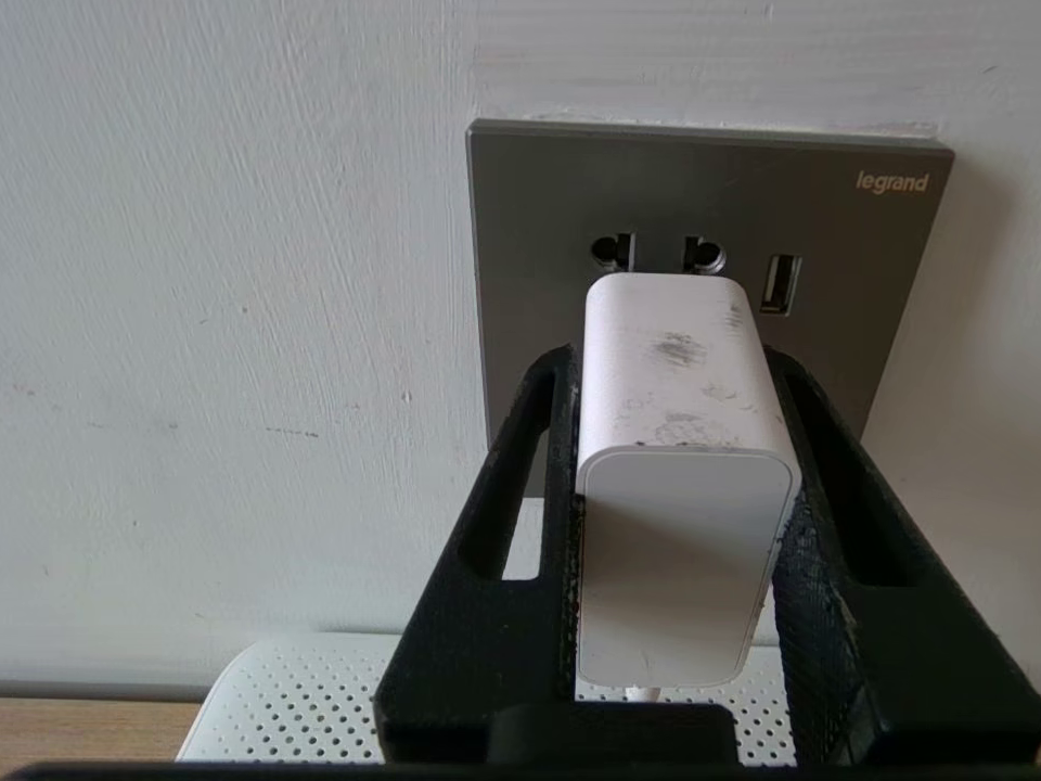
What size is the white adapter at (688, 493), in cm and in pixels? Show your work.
Physical span ≈ 7.0 cm
Opposite edges: (681, 686), (696, 276)
Apparent span = sqrt((696 - 681)^2 + (686 - 276)^2) = 410 px
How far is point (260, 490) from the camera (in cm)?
18.1
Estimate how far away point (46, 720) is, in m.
0.222
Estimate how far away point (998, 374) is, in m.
0.155
